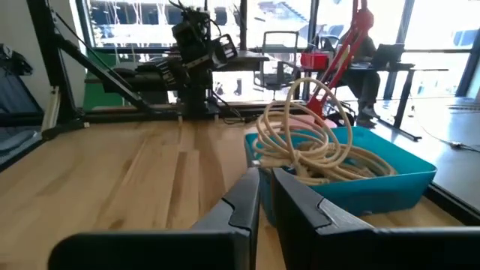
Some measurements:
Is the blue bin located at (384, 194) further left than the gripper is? No
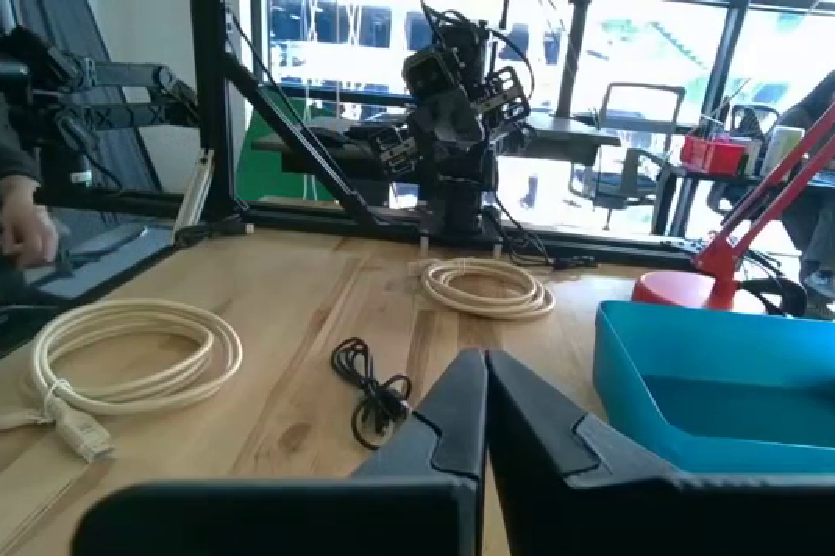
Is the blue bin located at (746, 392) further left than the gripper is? No
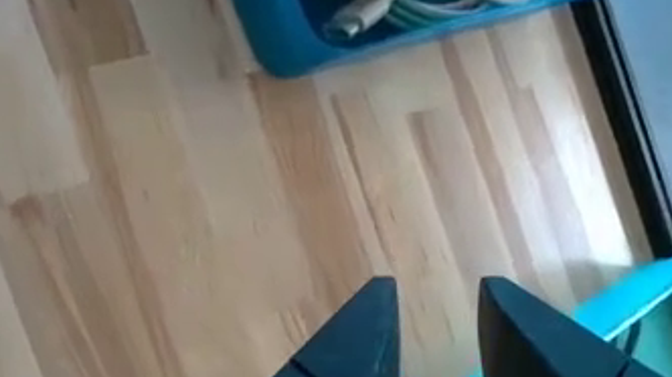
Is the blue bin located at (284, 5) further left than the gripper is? Yes
